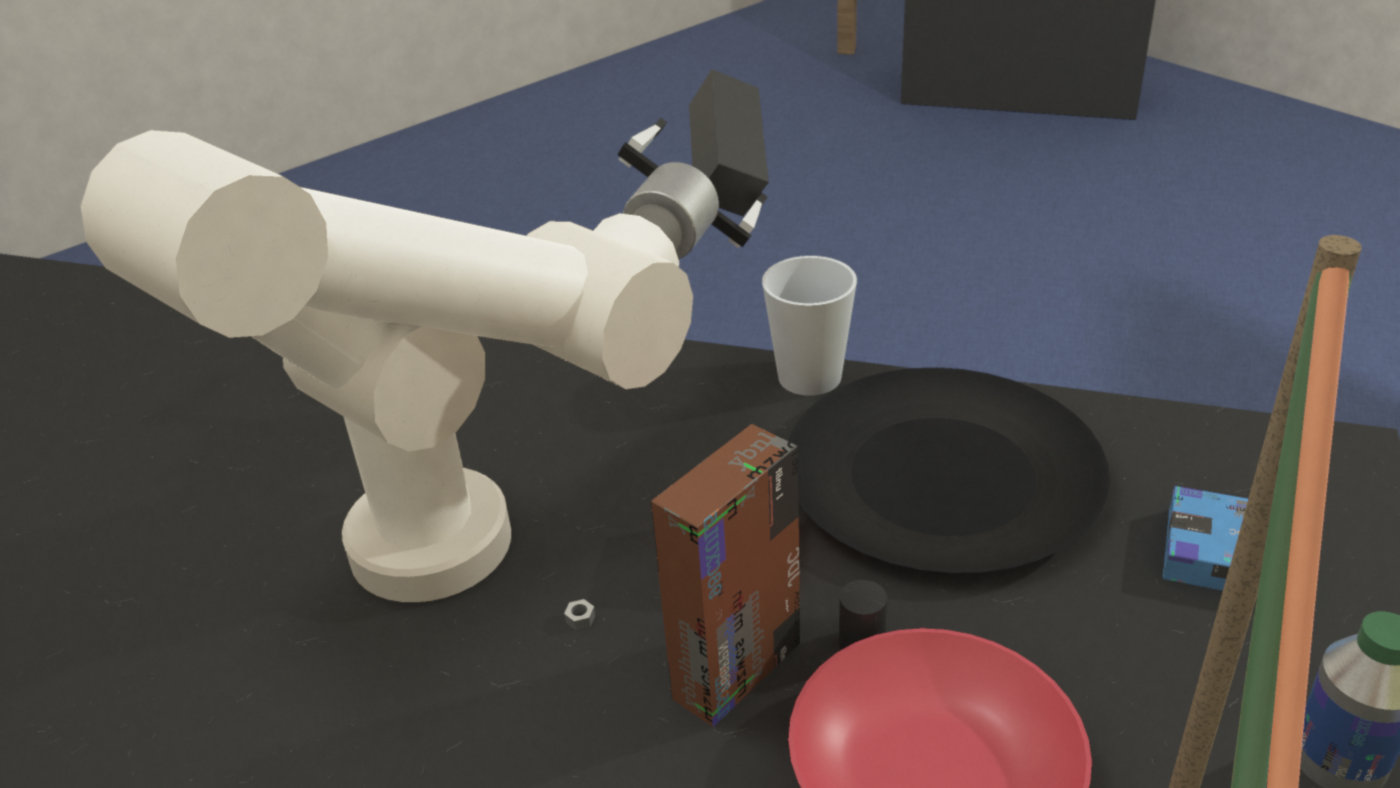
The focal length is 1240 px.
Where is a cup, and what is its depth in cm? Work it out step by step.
Position in the image: (809, 325)
Opposite edges: (791, 391), (813, 256)
Apparent span = sqrt((813 - 791)^2 + (391 - 256)^2) = 137 px
Actual span ≈ 12.3 cm
Distance from the camera = focal length * actual span / apparent span = 1240 * 12.3 / 137 = 111.3 cm
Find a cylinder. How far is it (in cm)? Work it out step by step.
Position in the image: (861, 612)
Opposite edges: (863, 580), (863, 639)
Apparent span = 639 - 580 = 59 px
Actual span ≈ 4.0 cm
Distance from the camera = focal length * actual span / apparent span = 1240 * 4.0 / 59 = 84.1 cm
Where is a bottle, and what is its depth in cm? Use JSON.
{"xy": [1355, 708], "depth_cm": 72.4}
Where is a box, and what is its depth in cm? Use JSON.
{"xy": [729, 571], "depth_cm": 77.1}
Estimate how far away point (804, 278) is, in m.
1.126
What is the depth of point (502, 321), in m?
0.843
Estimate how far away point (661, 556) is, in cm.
76.8
